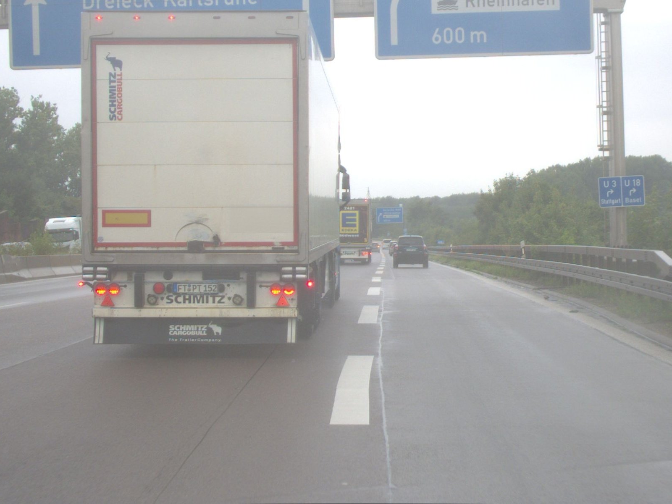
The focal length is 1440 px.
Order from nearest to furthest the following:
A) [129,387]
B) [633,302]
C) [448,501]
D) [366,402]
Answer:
[448,501], [366,402], [129,387], [633,302]

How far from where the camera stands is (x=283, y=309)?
50.4ft

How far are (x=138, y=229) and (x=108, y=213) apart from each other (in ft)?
1.18

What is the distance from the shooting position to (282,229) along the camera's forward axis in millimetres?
15383

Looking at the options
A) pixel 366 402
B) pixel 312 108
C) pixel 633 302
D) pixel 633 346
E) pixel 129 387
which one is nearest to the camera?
pixel 366 402

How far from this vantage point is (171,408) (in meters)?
12.2

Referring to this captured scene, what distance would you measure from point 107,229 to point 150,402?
3.43 metres

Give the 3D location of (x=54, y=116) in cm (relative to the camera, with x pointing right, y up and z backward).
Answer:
(-298, 142, -1530)

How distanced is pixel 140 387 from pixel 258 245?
2.54 meters

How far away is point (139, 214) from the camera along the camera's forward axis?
1542 centimetres

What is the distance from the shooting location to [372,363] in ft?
52.7

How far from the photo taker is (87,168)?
15.5m

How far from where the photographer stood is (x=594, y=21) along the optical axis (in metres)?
39.4

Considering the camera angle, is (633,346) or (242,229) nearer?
(242,229)

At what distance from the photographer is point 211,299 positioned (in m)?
15.4

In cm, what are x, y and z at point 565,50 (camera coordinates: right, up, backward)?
(628, 549, -3940)

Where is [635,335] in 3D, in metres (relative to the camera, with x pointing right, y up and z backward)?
(4.24, -1.18, -20.35)

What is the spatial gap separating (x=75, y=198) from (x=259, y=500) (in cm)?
799

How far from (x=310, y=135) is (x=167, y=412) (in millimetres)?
4492

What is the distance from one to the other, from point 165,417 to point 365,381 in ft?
12.9

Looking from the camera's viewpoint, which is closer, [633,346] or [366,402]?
[366,402]

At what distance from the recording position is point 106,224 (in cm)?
1546

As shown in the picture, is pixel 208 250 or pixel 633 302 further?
pixel 633 302
